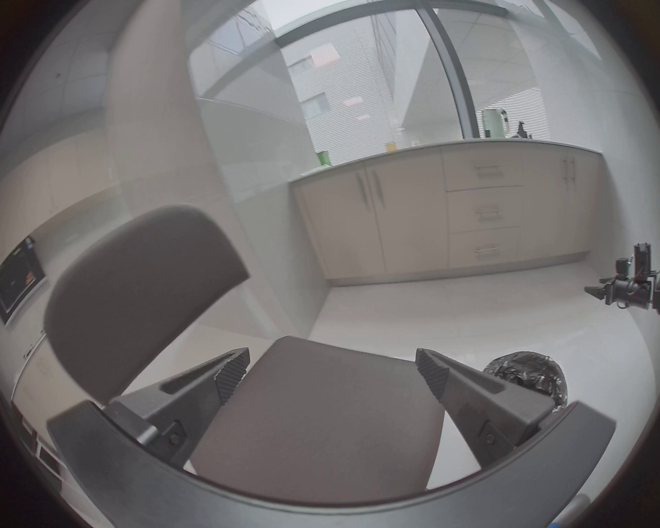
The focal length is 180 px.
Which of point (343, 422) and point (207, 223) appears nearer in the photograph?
point (343, 422)

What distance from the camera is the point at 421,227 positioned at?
870mm

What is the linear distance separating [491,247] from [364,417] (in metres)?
1.085

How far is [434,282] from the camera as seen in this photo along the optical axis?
1.037 meters

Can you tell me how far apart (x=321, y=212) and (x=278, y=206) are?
0.258 meters

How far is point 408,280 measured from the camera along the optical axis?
1111 mm

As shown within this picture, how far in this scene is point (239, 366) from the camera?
0.270 ft

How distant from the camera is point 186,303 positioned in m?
0.249

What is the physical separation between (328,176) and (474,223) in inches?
31.79

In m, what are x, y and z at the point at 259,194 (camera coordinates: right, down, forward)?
(-0.299, -0.301, 0.702)

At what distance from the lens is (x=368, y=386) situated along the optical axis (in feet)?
0.801

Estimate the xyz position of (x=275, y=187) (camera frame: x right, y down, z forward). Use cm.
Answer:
(-26.2, -37.3, 80.7)

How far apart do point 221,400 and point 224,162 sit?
720 millimetres

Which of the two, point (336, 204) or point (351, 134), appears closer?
point (336, 204)

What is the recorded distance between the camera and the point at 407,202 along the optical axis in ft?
2.720

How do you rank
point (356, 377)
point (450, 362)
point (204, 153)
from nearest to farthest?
point (450, 362), point (356, 377), point (204, 153)

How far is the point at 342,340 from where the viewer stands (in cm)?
87.7

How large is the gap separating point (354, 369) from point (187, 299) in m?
0.312

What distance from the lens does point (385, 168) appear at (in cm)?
77.3

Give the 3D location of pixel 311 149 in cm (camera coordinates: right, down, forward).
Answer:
(-13.4, -89.2, 122.6)

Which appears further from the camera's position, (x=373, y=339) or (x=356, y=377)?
(x=373, y=339)

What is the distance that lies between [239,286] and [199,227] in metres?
0.145

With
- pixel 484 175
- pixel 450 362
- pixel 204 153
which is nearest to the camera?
pixel 450 362
